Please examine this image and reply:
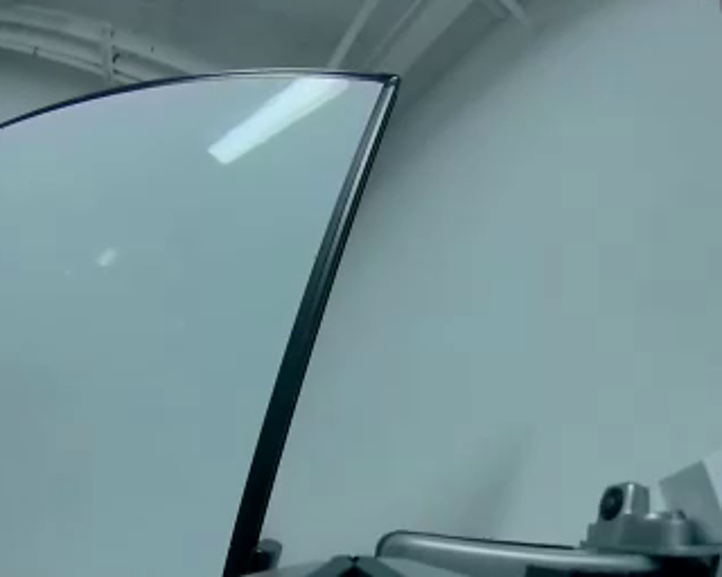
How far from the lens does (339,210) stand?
13.96 inches

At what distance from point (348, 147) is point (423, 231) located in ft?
3.142

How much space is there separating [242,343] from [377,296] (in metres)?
1.107

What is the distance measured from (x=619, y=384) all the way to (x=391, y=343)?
0.740 meters

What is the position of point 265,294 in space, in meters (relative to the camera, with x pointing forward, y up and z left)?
(0.323, -0.003, 0.091)

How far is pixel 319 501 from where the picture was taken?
1.049 m

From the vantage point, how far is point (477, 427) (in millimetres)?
680

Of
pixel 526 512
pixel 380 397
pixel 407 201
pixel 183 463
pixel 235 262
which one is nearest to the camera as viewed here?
pixel 183 463

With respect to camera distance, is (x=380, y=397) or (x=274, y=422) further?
(x=380, y=397)

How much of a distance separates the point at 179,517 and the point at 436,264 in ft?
3.362

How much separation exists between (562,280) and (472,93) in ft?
3.980

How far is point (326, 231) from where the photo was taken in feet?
1.130

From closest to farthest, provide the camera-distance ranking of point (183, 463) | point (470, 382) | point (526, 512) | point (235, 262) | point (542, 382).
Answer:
1. point (183, 463)
2. point (235, 262)
3. point (526, 512)
4. point (542, 382)
5. point (470, 382)

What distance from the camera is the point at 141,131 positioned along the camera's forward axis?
1.518 feet

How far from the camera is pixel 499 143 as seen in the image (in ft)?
3.779

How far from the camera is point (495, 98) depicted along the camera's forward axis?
132.1 cm

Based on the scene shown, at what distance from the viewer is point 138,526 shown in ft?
0.764

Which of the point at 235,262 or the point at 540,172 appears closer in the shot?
the point at 235,262

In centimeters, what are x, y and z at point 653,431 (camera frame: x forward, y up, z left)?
(39.5, -18.5, -44.8)

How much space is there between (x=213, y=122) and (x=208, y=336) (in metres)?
0.315

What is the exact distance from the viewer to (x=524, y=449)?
55.9cm

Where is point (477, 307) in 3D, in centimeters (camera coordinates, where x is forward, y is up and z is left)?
(87.3, -4.2, -30.1)

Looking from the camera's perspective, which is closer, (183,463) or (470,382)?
(183,463)
